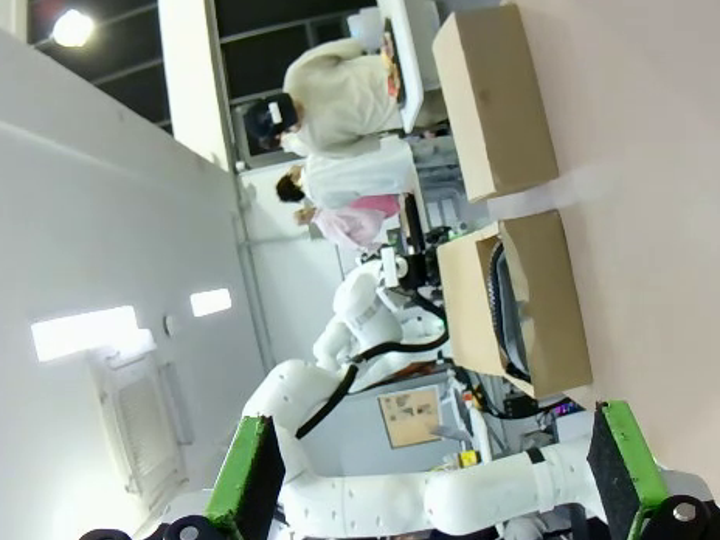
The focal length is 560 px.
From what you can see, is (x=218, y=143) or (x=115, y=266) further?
(x=218, y=143)

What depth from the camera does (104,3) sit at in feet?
17.825

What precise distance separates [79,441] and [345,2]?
581.4 centimetres

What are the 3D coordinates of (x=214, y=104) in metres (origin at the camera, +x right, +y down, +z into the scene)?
(-1.563, -1.757, 5.758)

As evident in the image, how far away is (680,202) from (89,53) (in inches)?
257.81

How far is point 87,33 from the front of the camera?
4.271 metres

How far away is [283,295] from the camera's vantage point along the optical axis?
20.035 feet

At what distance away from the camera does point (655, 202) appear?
45.3 centimetres

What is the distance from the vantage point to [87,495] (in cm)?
219.0

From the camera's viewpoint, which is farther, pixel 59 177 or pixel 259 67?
pixel 259 67

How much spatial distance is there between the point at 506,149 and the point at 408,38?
120.7cm

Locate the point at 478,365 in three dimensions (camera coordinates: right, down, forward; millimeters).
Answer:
(209, 169, 980)

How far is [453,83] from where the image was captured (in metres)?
0.762

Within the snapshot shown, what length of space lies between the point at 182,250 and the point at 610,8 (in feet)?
13.582

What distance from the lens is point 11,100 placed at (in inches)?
87.72

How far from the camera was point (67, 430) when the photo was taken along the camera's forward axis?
7.199ft

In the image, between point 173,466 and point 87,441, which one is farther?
point 173,466

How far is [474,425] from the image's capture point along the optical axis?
2615 millimetres

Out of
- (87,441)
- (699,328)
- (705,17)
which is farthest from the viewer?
(87,441)

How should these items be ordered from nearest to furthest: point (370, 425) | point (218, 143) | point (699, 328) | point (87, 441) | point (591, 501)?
point (699, 328)
point (591, 501)
point (87, 441)
point (370, 425)
point (218, 143)

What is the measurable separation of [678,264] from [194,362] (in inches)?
152.26

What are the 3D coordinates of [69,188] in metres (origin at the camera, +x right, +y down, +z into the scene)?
(-1.528, -0.427, 2.688)

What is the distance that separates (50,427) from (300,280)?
4.124 meters
